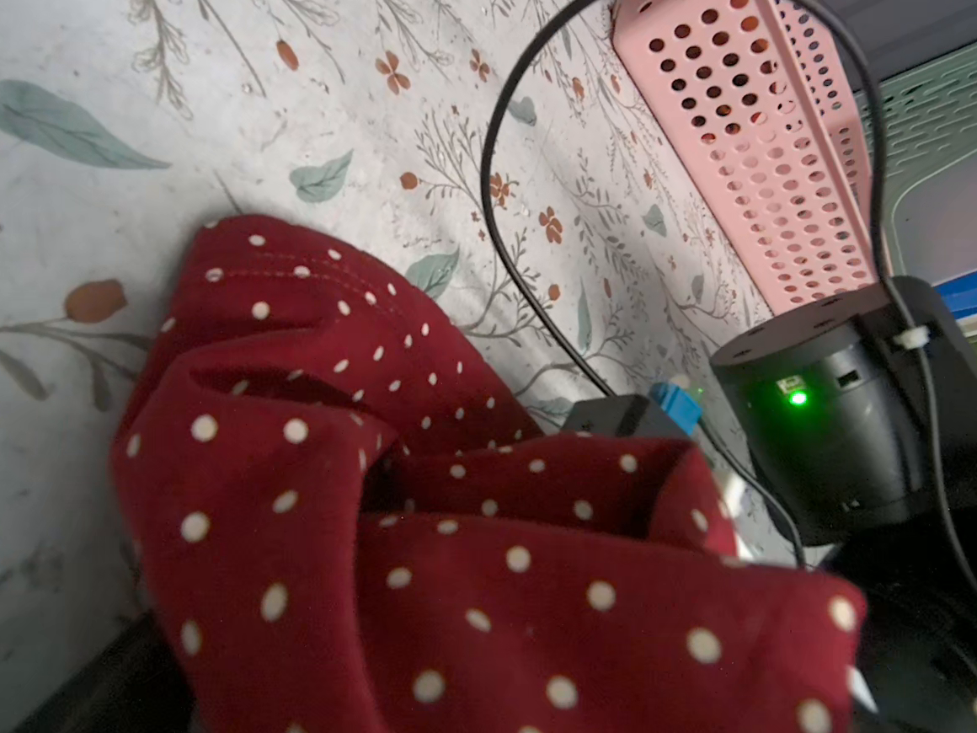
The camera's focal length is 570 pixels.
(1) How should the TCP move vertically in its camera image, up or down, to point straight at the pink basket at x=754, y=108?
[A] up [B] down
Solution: A
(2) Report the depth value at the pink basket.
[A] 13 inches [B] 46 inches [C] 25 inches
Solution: A
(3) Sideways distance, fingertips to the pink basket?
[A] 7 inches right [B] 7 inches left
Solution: A
